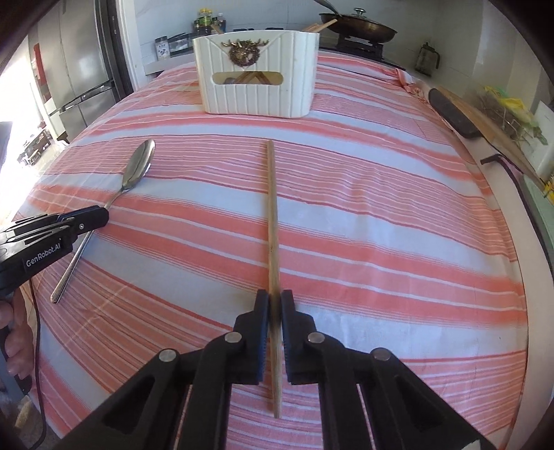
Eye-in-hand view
camera distance: the spot at pixel [287, 92] less than the spot at pixel [314, 243]? Answer in JSON.
Answer: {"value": false}
What depth would a depth sensor at the camera report for the spot at pixel [216, 154]? Measure in m. Answer in JSON.
Answer: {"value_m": 0.206}
I'd like the distance from the camera to the spot at pixel [346, 211]. Measure in m. Answer in JSON.
Answer: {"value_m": 0.165}
Pick the nearer of the spot at pixel [178, 100] and the spot at pixel [245, 365]. Answer in JSON.
Answer: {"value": "spot at pixel [245, 365]"}
What's the depth to the spot at pixel [252, 315]? Measure in m. Answer in JSON.
Answer: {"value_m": 0.091}
If you measured straight from the spot at pixel [178, 100] to the spot at pixel [287, 92] with a ruler, what would you get? Measure in m. Answer in JSON.
Answer: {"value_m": 0.230}
Next, the distance between the spot at pixel [245, 365] and the spot at pixel [346, 211]. Measure in m. Answer in JSON.
Answer: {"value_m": 0.138}
